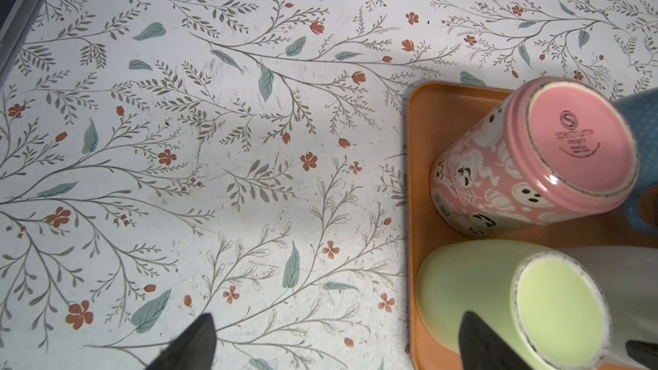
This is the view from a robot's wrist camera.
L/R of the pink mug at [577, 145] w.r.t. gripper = right
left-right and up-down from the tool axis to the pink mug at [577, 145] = right 15 cm, then up 2 cm
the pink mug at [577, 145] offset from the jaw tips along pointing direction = 10 cm
